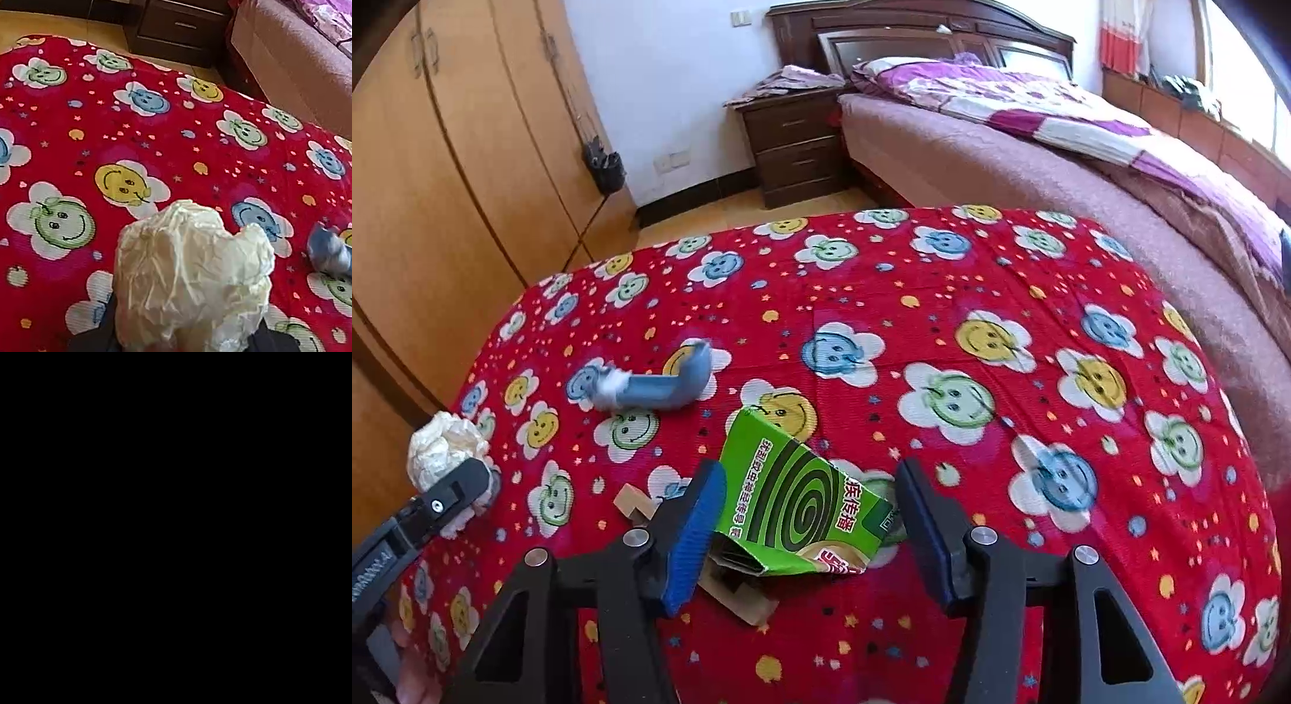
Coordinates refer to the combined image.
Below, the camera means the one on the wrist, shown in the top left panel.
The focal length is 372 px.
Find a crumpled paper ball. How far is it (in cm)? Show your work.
Position in the image: (193, 278)
Opposite edges: (113, 287), (249, 336)
Size in pixels = √((249 - 113)² + (336 - 287)²) = 145 px
Physical size ≈ 3.6 cm
Distance = focal length · physical size / size in pixels = 372 · 3.6 / 145 = 9.2 cm
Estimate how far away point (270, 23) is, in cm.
126.9
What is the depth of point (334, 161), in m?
0.28
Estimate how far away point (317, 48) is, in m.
1.09
